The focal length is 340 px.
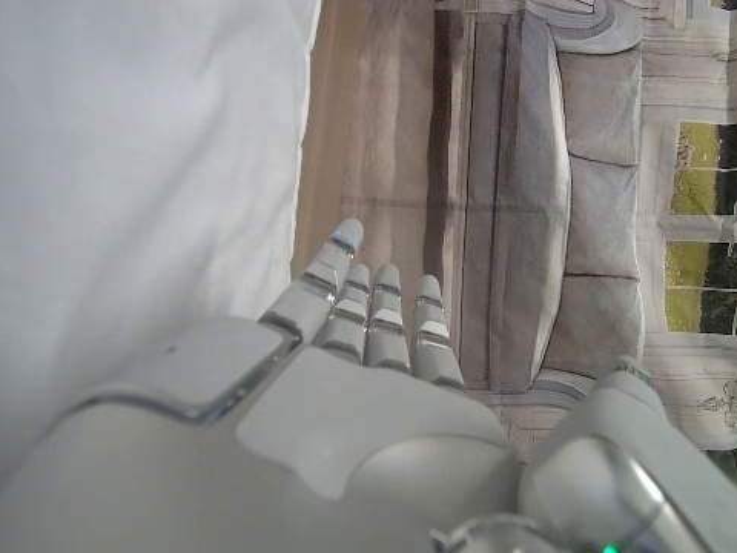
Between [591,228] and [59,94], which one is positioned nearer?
[59,94]

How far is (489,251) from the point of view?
559 millimetres

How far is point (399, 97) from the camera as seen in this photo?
1.937 ft

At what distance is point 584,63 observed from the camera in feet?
1.799

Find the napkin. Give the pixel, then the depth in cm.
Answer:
(92, 169), 13.8 cm

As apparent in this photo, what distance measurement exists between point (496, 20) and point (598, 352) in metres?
0.541

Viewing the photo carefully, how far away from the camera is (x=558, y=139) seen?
1.735 feet

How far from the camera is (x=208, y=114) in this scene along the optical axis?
0.202 meters

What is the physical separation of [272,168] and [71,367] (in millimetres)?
193

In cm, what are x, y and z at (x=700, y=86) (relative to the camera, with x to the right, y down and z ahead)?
(58.3, -30.9, 52.4)

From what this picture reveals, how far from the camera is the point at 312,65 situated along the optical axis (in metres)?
0.370

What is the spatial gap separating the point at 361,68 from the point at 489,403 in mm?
575

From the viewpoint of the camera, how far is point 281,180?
0.316 m

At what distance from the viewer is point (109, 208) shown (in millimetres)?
145

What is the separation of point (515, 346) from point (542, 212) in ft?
0.702

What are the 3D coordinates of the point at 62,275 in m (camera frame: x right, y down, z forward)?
(-0.100, 0.000, 0.131)

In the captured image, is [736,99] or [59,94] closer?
[59,94]

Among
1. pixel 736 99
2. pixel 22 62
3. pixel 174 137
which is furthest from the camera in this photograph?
pixel 736 99
